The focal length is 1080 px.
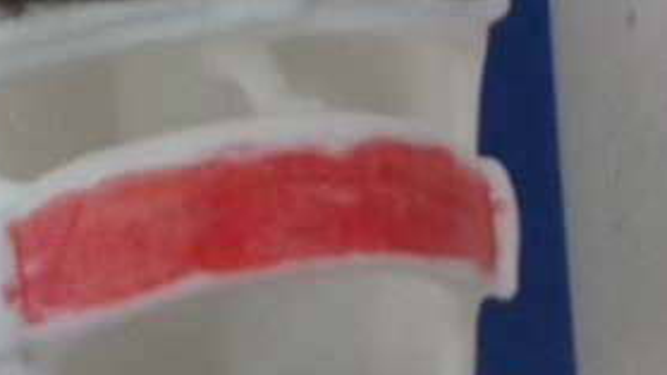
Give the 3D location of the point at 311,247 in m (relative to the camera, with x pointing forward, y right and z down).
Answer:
(0.080, -0.002, 0.004)

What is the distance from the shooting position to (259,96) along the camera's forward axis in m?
0.08

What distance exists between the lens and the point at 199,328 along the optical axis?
0.08 metres

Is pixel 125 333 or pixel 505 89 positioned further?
pixel 505 89

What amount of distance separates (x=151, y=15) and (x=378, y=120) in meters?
0.02

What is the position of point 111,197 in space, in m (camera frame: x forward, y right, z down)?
(0.079, -0.016, 0.001)

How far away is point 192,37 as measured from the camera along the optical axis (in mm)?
79

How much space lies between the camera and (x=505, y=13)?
6.60 inches

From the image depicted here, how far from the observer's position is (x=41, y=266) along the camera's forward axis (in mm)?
80

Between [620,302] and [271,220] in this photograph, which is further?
[620,302]

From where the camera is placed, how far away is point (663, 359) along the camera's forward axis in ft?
0.64

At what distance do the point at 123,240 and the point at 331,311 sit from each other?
17mm

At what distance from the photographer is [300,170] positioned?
8.0cm

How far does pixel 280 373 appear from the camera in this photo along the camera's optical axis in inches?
3.31

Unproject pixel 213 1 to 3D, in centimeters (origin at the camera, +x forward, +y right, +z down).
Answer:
(7.8, -0.9, -1.4)

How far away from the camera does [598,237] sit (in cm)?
18.4

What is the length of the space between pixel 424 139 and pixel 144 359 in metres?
0.03
